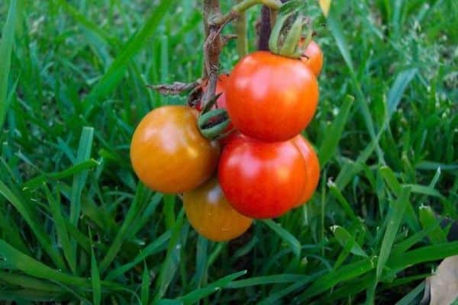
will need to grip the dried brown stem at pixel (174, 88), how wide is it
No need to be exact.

I'd say 4 mm.

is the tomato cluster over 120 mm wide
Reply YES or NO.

NO.

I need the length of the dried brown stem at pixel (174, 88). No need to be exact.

Probably 19 mm.

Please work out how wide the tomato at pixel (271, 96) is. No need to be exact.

The tomato at pixel (271, 96): about 30 mm.

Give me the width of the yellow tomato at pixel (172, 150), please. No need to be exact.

Close to 31 mm.

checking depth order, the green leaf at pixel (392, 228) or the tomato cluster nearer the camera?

That would be the tomato cluster.

